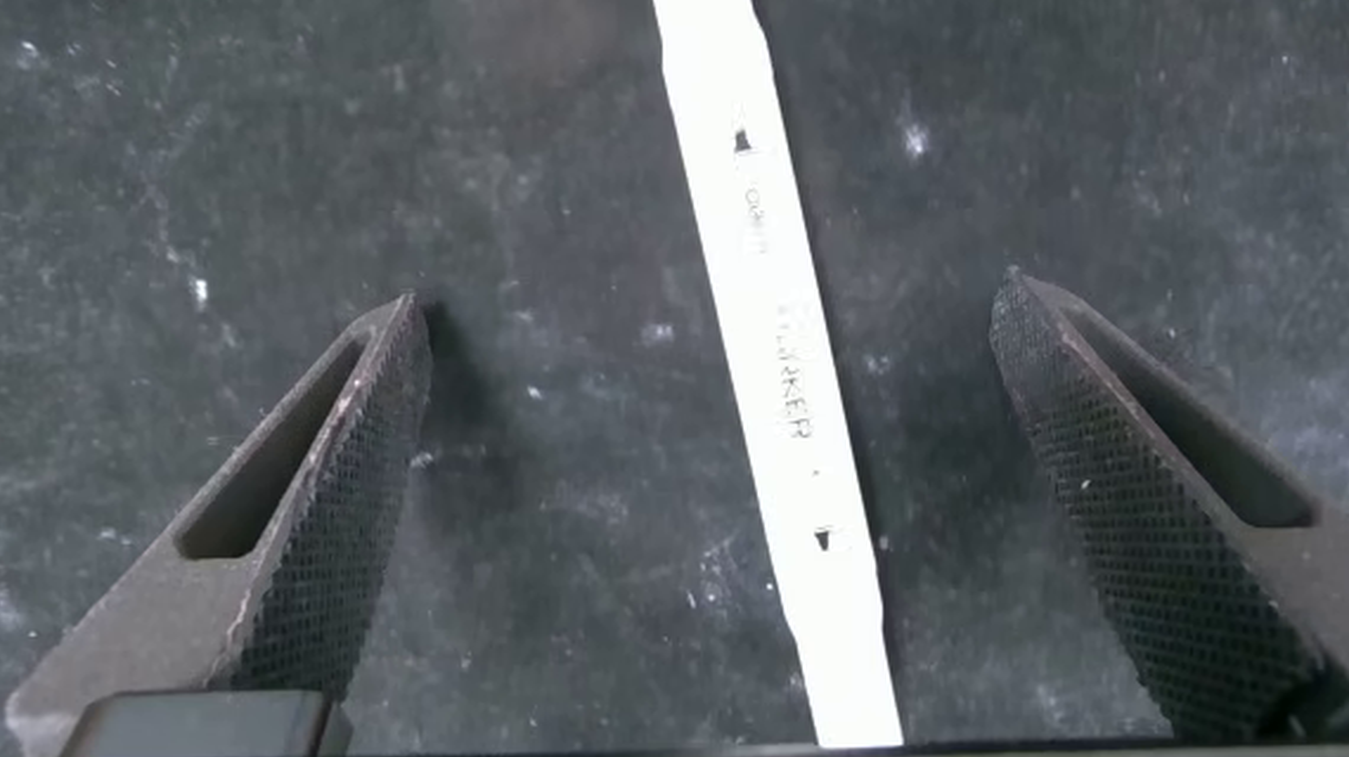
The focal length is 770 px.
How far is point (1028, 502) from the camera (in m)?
0.133
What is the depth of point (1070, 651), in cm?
13.6
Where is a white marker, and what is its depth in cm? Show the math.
Location: (718, 69)
Edge pixels: (722, 338), (822, 317)
Size in pixels = sqrt((822 - 722)^2 + (338 - 317)^2) = 102 px
Actual size ≈ 1.7 cm
Distance from the camera = focal length * actual size / size in pixels = 770 * 1.7 / 102 = 12.8 cm
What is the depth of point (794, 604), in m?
0.133
